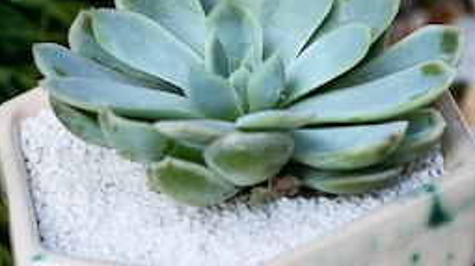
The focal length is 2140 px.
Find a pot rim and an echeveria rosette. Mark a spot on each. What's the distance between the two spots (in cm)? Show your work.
Pot rim: at (64, 263), depth ≈ 47.9 cm
Echeveria rosette: at (252, 80), depth ≈ 50.1 cm
Difference across the image ≈ 5.9 cm
Depth difference = 50.1 - 47.9 = 2.2 cm
Straight-line distance = √(difference across the image² + depth difference²) = √(5.9² + 2.2²) = 6.3 cm
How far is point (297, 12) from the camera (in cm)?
52.6
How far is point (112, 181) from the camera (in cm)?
51.1
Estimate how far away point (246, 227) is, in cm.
49.3
